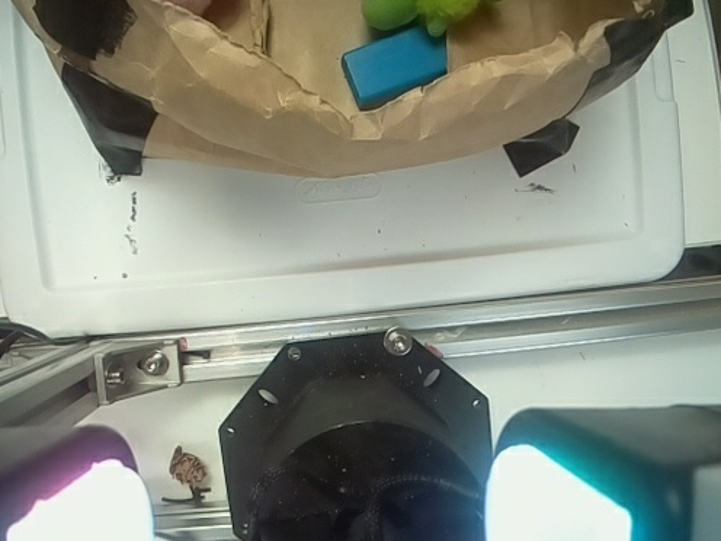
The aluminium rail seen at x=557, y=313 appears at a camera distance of 30.5 centimeters.
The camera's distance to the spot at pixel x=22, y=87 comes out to 27.8 centimeters.
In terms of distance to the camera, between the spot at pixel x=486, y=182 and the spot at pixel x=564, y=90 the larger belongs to the spot at pixel x=486, y=182.
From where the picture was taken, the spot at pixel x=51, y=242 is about 28.1 centimeters away.
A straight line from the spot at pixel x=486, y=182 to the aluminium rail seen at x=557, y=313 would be 9.1 centimeters long.
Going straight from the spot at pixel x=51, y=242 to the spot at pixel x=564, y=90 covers 29.2 centimeters.
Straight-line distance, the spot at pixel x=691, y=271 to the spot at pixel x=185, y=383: 33.0 centimeters.
